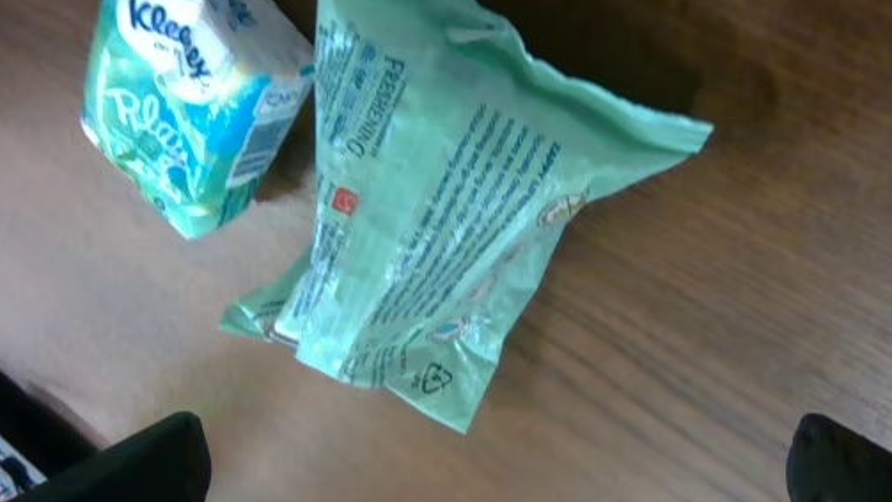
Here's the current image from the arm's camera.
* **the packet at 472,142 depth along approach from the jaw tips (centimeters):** 3.1
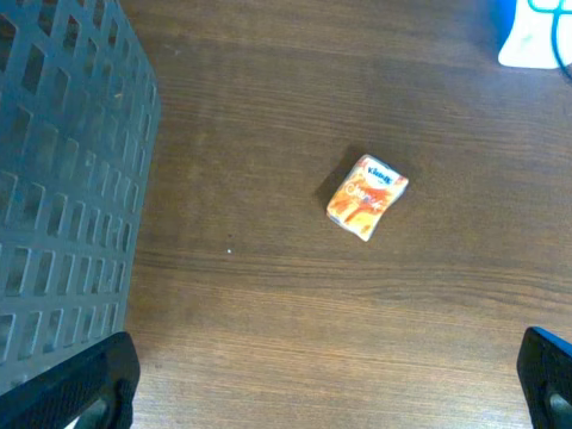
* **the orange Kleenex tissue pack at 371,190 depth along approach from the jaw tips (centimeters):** 29.8
